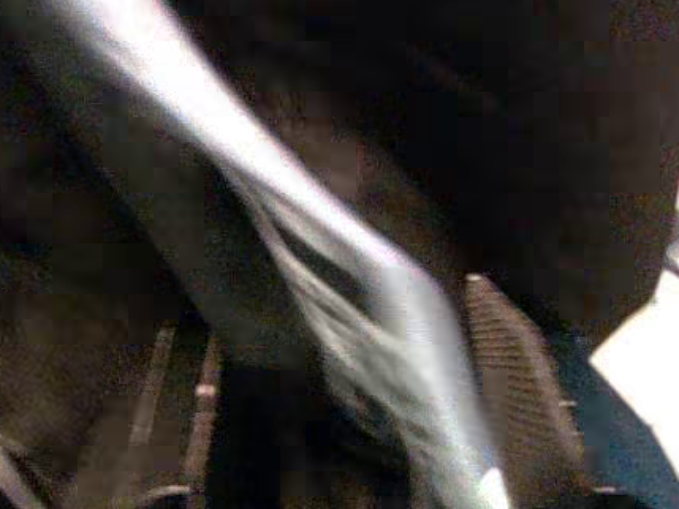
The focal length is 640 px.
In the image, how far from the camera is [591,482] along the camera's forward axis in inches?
2.57

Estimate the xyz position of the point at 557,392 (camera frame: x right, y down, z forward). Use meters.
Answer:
(0.023, 0.015, 0.071)

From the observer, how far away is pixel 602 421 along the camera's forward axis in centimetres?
6.9

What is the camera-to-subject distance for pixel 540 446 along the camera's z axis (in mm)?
70

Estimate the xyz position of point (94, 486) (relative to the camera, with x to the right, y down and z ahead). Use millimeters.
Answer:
(-26, 24, 67)

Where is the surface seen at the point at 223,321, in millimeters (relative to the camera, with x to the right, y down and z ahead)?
(-13, 8, 72)

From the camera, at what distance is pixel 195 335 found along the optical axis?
0.240ft

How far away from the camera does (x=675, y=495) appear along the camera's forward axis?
7.1 centimetres

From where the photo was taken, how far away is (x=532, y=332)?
7.5 centimetres

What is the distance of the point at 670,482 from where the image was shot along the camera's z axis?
7.1 centimetres

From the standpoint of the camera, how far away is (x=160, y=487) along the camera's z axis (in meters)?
0.062

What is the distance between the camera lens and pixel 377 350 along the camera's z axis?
0.071 m
